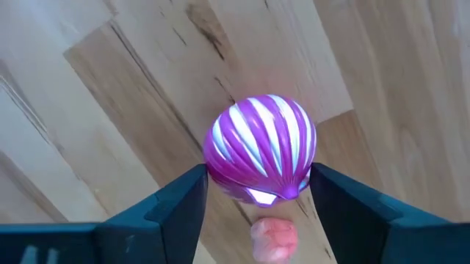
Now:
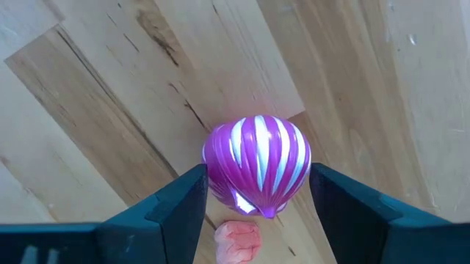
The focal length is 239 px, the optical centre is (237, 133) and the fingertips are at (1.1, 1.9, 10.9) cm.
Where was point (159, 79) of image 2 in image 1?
[205, 72]
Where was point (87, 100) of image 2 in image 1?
[135, 92]
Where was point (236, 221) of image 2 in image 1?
[272, 218]
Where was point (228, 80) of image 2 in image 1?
[273, 74]
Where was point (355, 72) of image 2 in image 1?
[412, 69]
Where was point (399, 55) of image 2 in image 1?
[467, 52]
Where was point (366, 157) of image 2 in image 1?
[417, 160]
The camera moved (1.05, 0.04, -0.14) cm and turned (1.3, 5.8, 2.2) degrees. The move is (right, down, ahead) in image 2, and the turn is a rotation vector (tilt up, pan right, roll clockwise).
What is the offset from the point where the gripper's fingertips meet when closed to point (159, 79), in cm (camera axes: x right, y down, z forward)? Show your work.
Match in image 1: (205, 72)
Lens distortion: small
Without the rotation = (205, 72) rotated by (-1.3, -5.8, -2.2) degrees = (178, 78)
Parallax in x = 178 - 159 = 19 px
Pixels from centre = 178 - 237 = -59 px
Depth = (focal length × move right - pixels from centre × move ahead) / parallax = (239 × 1.05 - (-59) × (-0.14)) / 19 = (250.95 - 8.26) / 19 = 242.69 / 19 = 12.8 cm
Right of the camera = (x - centre x) × depth / focal length = (159 - 237) × 12.8 / 239 = -4.2 cm
Down from the camera = (y - centre y) × depth / focal length = (79 - 133) × 12.8 / 239 = -2.9 cm
Offset = (right, down, depth) - fingertips = (-4.2, -2.9, 12.8) - (1.1, 1.9, 10.9) = (-5.3, -4.8, 1.9) cm
Is that point where the fingertips would close? no
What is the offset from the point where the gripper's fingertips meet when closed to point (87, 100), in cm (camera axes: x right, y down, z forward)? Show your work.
Match in image 1: (135, 92)
Lens distortion: small
Without the rotation = (135, 92) rotated by (-1.3, -5.8, -2.2) degrees = (104, 100)
Parallax in x = 104 - 87 = 17 px
Pixels from centre = 104 - 237 = -133 px
Depth = (focal length × move right - pixels from centre × move ahead) / parallax = (239 × 1.05 - (-133) × (-0.14)) / 17 = (250.95 - 18.62) / 17 = 232.33 / 17 = 13.7 cm
Right of the camera = (x - centre x) × depth / focal length = (87 - 237) × 13.7 / 239 = -8.6 cm
Down from the camera = (y - centre y) × depth / focal length = (100 - 133) × 13.7 / 239 = -1.9 cm
Offset = (right, down, depth) - fingertips = (-8.6, -1.9, 13.7) - (1.1, 1.9, 10.9) = (-9.7, -3.8, 2.8) cm
Is that point where the fingertips would close? no
